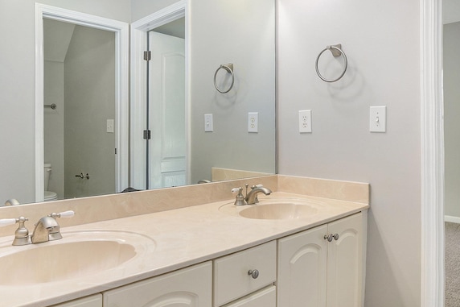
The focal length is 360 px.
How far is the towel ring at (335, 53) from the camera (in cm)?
184.8
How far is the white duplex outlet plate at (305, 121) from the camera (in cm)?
202.3
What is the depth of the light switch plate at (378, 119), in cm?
173.4
